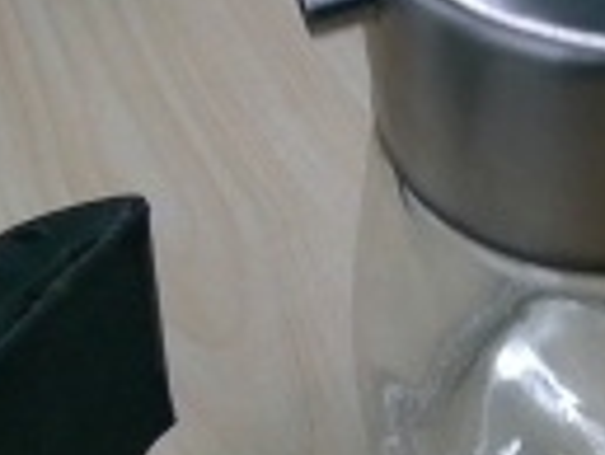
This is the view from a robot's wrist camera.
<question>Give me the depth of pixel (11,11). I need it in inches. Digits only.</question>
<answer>10</answer>
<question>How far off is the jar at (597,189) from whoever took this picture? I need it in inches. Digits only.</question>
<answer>3</answer>
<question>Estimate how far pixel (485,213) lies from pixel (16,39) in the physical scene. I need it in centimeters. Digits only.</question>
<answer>19</answer>
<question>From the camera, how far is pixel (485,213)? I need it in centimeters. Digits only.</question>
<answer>10</answer>
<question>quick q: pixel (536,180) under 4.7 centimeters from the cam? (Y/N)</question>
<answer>N.</answer>
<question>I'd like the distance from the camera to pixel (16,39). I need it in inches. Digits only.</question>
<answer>10</answer>
